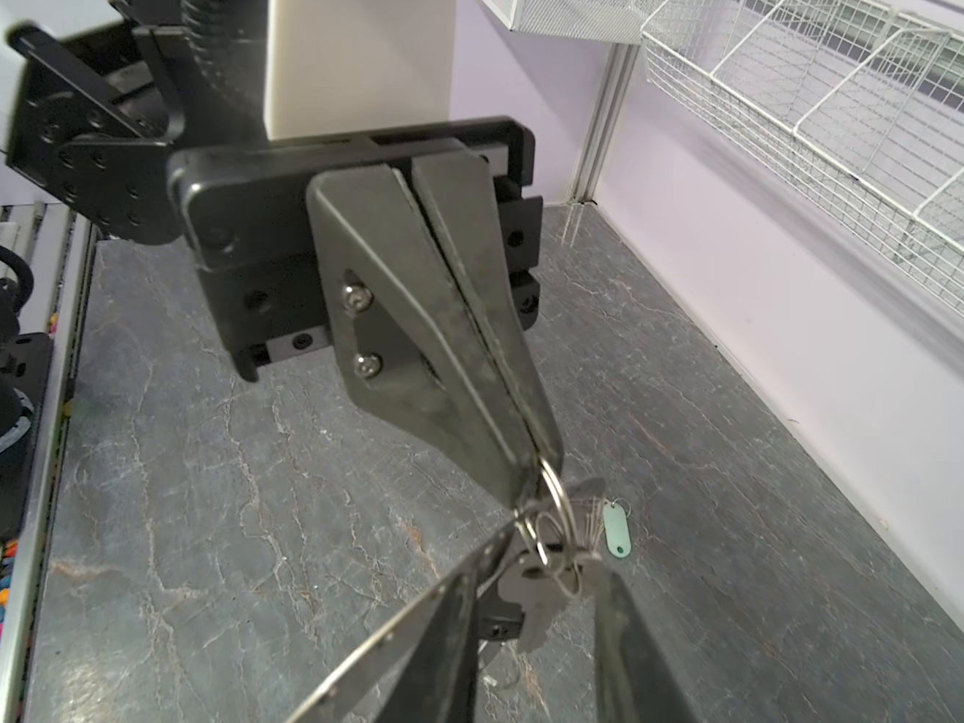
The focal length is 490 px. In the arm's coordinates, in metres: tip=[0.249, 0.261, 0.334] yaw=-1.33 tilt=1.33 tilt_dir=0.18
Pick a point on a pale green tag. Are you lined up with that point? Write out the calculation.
Pale green tag: pixel (616, 533)
Where the gripper would land if lowered straight down: below the picture
Error right in the picture ≈ 0.150 m
Error up in the picture ≈ 0.192 m
Picture right, in the arm's axes = (cos(yaw), sin(yaw)) = (cos(-1.33), sin(-1.33)) = (0.238, -0.971)
Picture up, in the arm's axes = (-sin(yaw), cos(yaw)) = (0.971, 0.238)
Move = error right × picture right + error up × picture up = 0.150 × (0.238, -0.971) + 0.192 × (0.971, 0.238) = (0.222, -0.100) m
Goal = tip + move = (0.249, 0.261) + (0.222, -0.100) = (0.471, 0.161) m
Length of the move = √(0.222² + (-0.100)²) = 0.243 m
Lined up (within 0.02 m)? 0.243 ≥ 0.02, so no
